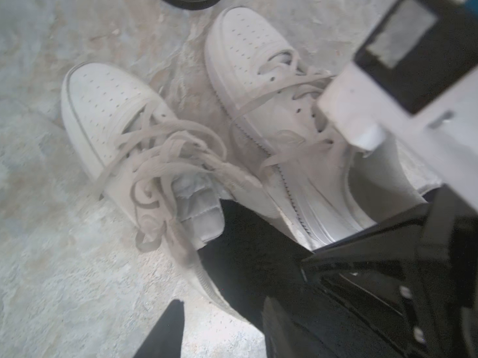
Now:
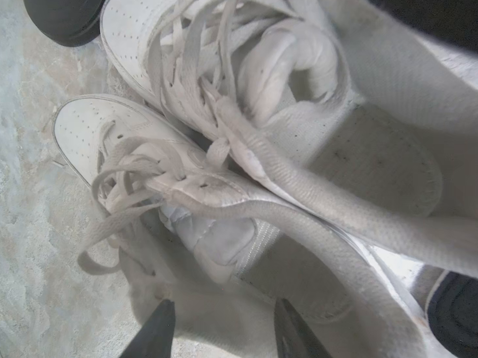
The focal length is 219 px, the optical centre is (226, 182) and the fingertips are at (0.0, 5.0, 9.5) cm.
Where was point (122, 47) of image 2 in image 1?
[236, 43]
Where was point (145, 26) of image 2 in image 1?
[265, 45]
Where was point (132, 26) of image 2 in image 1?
[253, 38]
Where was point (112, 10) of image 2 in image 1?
[238, 16]
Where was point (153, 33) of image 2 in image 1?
[275, 56]
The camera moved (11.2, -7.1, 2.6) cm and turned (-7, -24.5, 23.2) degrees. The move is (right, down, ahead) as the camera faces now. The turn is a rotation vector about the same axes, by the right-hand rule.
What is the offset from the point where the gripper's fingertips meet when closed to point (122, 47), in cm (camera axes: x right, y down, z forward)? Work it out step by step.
Match in image 1: (236, 43)
Lens distortion: small
Corrected for the turn = (236, 43) rotated by (7, 24.5, -23.2) degrees = (266, -19)
Parallax in x = 266 - 122 = 144 px
Pixels from centre = 266 - 226 = 40 px
Depth = (focal length * move right - pixels from centre * move ahead) / parallax = (219 * 11.2 - 40 * 2.6) / 144 = (2452.8 - 104) / 144 = 2348.8 / 144 = 16.3 cm
Right of the camera ~ -7.8 cm
Down from the camera ~ -9.4 cm
Offset = (right, down, depth) - fingertips = (-7.8, -9.4, 16.3) - (0.0, 5.0, 9.5) = (-7.8, -14.4, 6.8) cm
Between the fingers? no
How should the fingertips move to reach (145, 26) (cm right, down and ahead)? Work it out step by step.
Match in image 1: (265, 45)
Lens distortion: small
Corrected for the turn = (265, 45) rotated by (7, 24.5, -23.2) degrees = (300, -44)
Parallax in x = 300 - 145 = 155 px
Pixels from centre = 300 - 226 = 74 px
Depth = (focal length * move right - pixels from centre * move ahead) / parallax = (219 * 11.2 - 74 * 2.6) / 155 = (2452.8 - 192.4) / 155 = 2260.4 / 155 = 14.6 cm
Right of the camera ~ -5.4 cm
Down from the camera ~ -9.8 cm
Offset = (right, down, depth) - fingertips = (-5.4, -9.8, 14.6) - (0.0, 5.0, 9.5) = (-5.4, -14.8, 5.1) cm
Between the fingers? no
